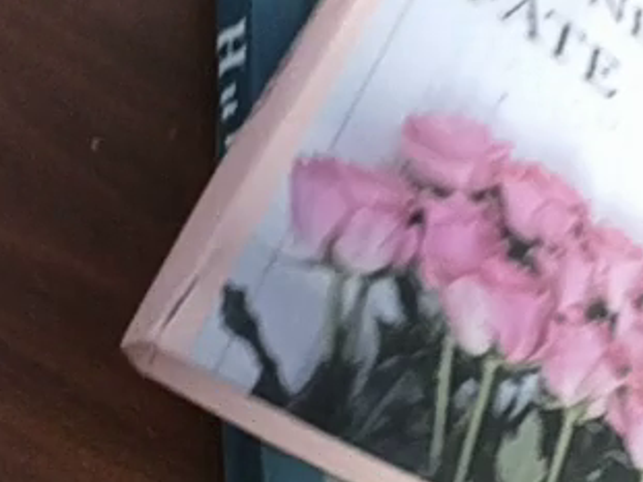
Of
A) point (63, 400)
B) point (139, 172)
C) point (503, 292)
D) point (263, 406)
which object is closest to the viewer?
point (263, 406)

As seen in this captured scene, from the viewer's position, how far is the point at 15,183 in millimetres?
197

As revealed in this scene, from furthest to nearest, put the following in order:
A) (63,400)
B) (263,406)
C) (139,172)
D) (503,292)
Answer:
(139,172) → (63,400) → (503,292) → (263,406)

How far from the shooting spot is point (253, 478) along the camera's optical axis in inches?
6.56

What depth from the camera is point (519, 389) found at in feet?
0.473

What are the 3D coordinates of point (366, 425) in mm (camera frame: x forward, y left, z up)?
(130, -9, -35)

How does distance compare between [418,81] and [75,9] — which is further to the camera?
[75,9]

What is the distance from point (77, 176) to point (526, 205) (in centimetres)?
13.2

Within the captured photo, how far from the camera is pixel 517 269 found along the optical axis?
15.3 centimetres

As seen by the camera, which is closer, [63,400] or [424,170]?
[424,170]

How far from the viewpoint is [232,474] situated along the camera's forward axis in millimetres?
183

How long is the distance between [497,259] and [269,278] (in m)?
0.053

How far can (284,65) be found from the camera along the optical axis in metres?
0.156

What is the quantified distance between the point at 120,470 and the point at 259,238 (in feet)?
0.313

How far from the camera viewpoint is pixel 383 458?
5.08 inches

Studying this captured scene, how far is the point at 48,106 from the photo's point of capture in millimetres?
207

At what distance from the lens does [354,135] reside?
0.148m

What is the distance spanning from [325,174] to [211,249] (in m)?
0.029

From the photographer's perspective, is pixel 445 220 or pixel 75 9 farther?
pixel 75 9

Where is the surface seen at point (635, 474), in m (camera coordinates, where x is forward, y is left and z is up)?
(0.149, -0.075, -0.057)

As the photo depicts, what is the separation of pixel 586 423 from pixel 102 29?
0.190 metres

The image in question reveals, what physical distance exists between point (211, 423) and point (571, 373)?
104mm

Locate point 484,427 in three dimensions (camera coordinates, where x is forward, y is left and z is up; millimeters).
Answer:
(138, -34, -39)
